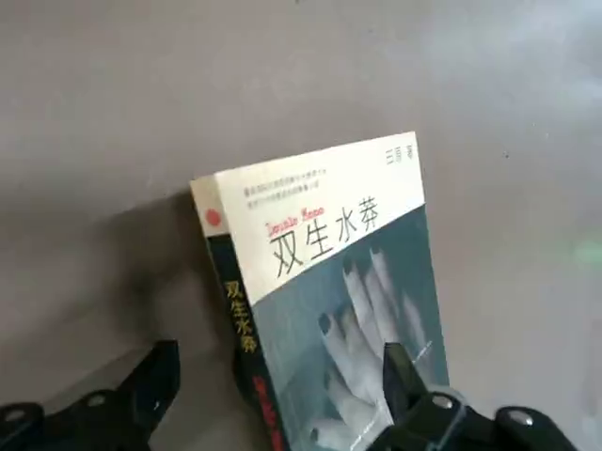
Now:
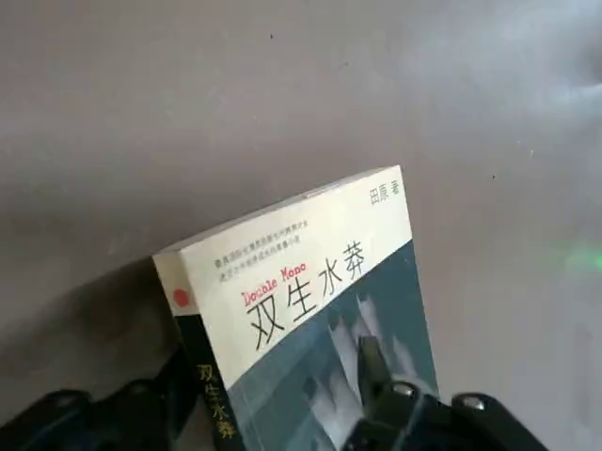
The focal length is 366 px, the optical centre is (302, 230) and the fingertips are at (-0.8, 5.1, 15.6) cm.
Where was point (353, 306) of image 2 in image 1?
[366, 256]
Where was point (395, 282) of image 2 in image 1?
[406, 243]
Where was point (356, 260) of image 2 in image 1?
[370, 214]
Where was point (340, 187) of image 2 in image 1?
[357, 144]
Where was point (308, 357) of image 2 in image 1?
[323, 294]
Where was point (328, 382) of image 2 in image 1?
[341, 321]
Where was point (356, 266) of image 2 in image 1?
[370, 220]
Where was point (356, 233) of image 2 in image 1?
[371, 189]
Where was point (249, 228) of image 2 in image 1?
[275, 167]
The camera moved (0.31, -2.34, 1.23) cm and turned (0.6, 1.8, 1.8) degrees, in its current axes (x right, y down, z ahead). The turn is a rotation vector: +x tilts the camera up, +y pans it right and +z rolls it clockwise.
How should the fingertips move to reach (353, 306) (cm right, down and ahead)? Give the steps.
Same point in image 1: (366, 256)
Lens distortion: small
Corrected for the turn = (366, 256) rotated by (-0.6, -1.8, -1.8) degrees = (355, 258)
Parallax in y = 258 − 306 = -48 px
Pixels from centre = 258 − 230 = 28 px
Depth = (focal length × move down − pixels from centre × move ahead) ÷ parallax = (366 × (-2.34) − 28 × 1.23) ÷ (-48) = (-856.44 − 34.44) ÷ (-48) = -890.88 ÷ (-48) = 18.6 cm
Right of the camera = (x − centre x) × depth ÷ focal length = (353 − 302) × 18.6 ÷ 366 = 2.6 cm
Down from the camera = (y − centre y) × depth ÷ focal length = (306 − 230) × 18.6 ÷ 366 = 3.9 cm
From the fingertips = (right, down, depth) − fingertips = (2.6, 3.9, 18.6) − (-0.8, 5.1, 15.6) = (3.4, -1.2, 3.0) cm
Would closing now pinch that exact spot? no
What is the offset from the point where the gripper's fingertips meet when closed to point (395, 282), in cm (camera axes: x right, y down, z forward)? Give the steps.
Same point in image 1: (406, 243)
Lens distortion: small
Corrected for the turn = (406, 243) rotated by (-0.6, -1.8, -1.8) degrees = (394, 244)
Parallax in y = 244 − 282 = -38 px
Pixels from centre = 244 − 230 = 14 px
Depth = (focal length × move down − pixels from centre × move ahead) ÷ parallax = (366 × (-2.34) − 14 × 1.23) ÷ (-38) = (-856.44 − 17.22) ÷ (-38) = -873.66 ÷ (-38) = 23.0 cm
Right of the camera = (x − centre x) × depth ÷ focal length = (395 − 302) × 23.0 ÷ 366 = 5.8 cm
Down from the camera = (y − centre y) × depth ÷ focal length = (282 − 230) × 23.0 ÷ 366 = 3.3 cm
From the fingertips = (right, down, depth) − fingertips = (5.8, 3.3, 23.0) − (-0.8, 5.1, 15.6) = (6.6, -1.8, 7.4) cm
Would closing now pinch that exact spot? no
